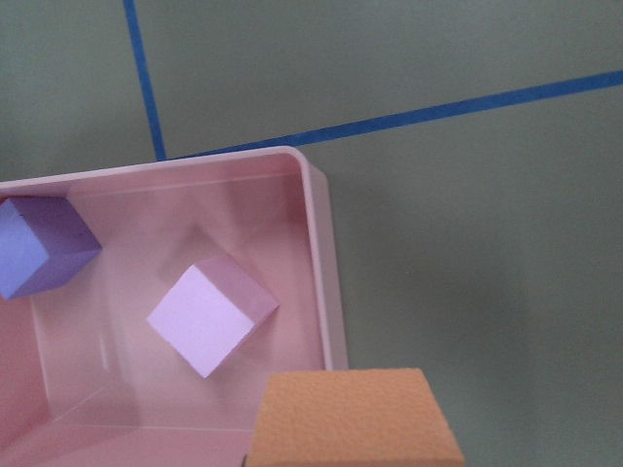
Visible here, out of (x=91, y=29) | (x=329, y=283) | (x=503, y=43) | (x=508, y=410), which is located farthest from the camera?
(x=91, y=29)

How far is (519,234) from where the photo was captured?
331 mm

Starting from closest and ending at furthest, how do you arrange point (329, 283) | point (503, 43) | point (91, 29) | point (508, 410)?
point (329, 283)
point (503, 43)
point (508, 410)
point (91, 29)

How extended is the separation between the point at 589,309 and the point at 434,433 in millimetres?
280

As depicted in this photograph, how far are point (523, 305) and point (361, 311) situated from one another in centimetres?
12.1

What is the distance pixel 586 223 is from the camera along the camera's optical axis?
12.60 inches

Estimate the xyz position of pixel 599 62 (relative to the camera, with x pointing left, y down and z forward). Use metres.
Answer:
(-0.198, -0.117, 0.308)

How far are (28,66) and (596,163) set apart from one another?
1.569 feet

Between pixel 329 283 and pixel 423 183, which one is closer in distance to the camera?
pixel 329 283

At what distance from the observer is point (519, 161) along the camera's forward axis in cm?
32.5

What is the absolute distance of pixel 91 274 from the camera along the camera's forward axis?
1.359 ft

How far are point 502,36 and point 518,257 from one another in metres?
0.16

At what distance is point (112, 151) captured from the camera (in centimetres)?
39.7

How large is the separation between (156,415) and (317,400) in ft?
1.16

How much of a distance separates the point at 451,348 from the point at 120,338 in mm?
293

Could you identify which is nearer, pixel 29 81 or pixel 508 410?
pixel 508 410

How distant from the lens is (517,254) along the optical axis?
33.3 cm

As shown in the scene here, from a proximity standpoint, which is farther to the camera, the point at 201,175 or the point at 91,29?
the point at 91,29

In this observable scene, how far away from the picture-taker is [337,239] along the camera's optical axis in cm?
35.9

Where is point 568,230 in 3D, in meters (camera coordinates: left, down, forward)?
(-0.185, -0.001, 0.323)

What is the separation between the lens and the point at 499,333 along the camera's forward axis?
34.1 centimetres

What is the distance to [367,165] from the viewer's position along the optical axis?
1.144ft

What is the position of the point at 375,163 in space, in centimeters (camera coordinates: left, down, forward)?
(-4.9, -5.3, 34.7)
